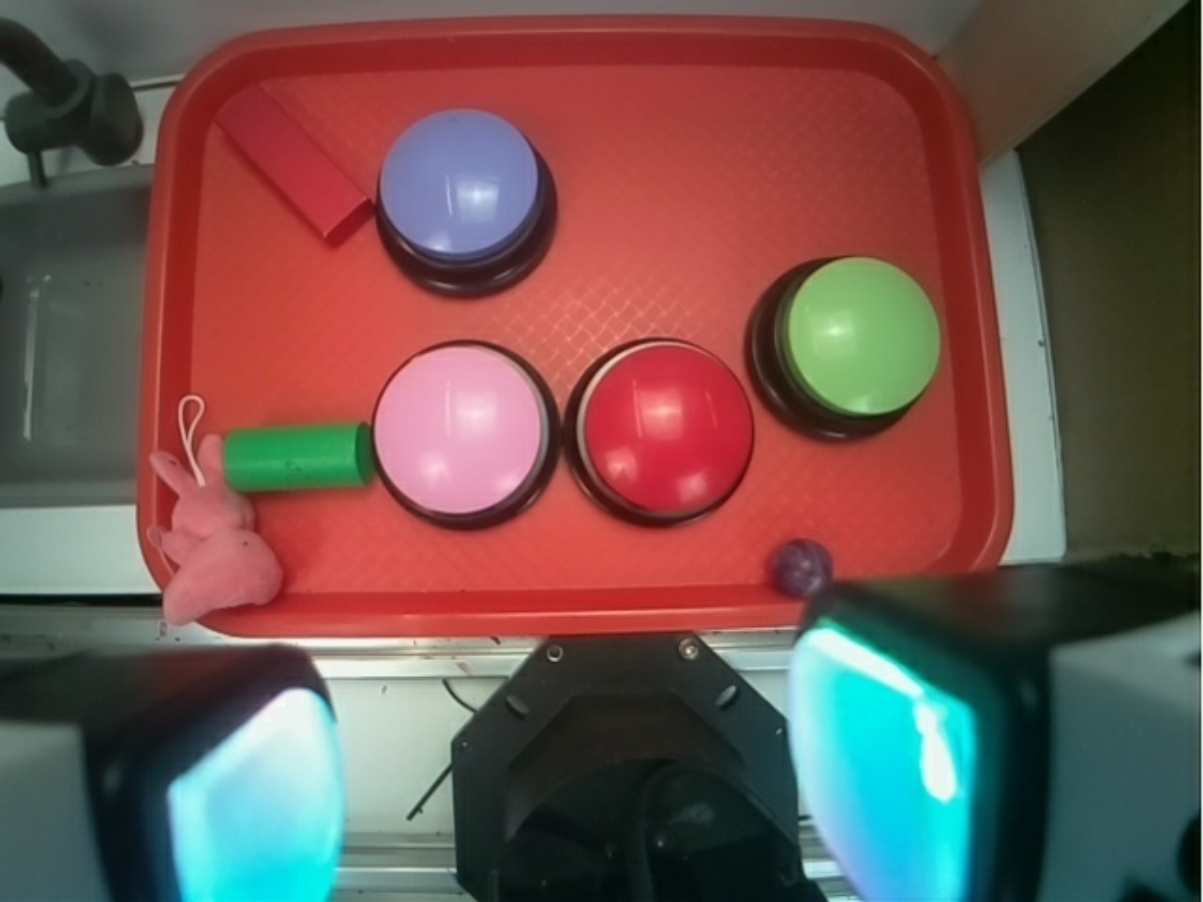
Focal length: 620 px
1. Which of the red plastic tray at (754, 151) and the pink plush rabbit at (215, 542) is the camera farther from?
red plastic tray
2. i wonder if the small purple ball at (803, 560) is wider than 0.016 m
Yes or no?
yes
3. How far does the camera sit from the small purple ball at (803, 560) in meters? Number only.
0.281
